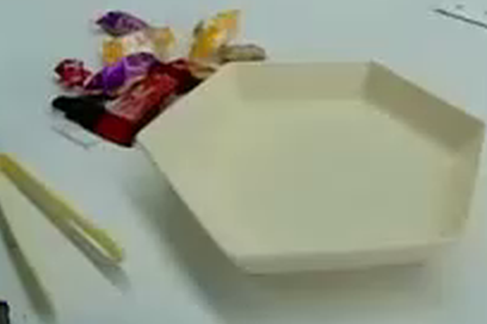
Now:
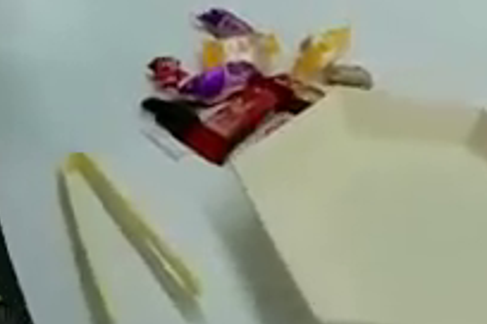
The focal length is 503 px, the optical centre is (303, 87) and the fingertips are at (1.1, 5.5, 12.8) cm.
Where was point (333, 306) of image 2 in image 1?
[248, 250]
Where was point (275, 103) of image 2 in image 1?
[175, 85]
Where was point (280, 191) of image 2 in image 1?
[187, 160]
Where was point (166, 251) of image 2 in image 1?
[89, 228]
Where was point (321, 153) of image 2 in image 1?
[220, 122]
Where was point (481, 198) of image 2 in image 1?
[378, 140]
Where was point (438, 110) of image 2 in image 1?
[327, 69]
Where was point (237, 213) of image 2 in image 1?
[150, 185]
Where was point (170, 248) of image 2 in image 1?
[93, 225]
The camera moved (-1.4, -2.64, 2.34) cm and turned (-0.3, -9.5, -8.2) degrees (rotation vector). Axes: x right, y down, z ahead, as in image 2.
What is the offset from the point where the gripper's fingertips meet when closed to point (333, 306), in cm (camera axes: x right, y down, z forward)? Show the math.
In image 1: (248, 250)
Lens distortion: too large to triangulate
Depth ≈ 23.2 cm
Right of the camera ≈ 1.5 cm
Down from the camera ≈ 10.9 cm
Offset = (right, down, depth) − fingertips = (1.5, 10.9, 23.2) − (1.1, 5.5, 12.8) = (0.4, 5.4, 10.4) cm
Would the fingertips close on that exact spot? no
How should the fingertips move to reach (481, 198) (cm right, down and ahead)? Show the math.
In image 1: (378, 140)
Lens distortion: too large to triangulate
Depth ≈ 31.2 cm
Right of the camera ≈ 11.7 cm
Down from the camera ≈ 7.4 cm
Offset = (right, down, depth) − fingertips = (11.7, 7.4, 31.2) − (1.1, 5.5, 12.8) = (10.6, 1.9, 18.4) cm
Would the fingertips close on that exact spot? no
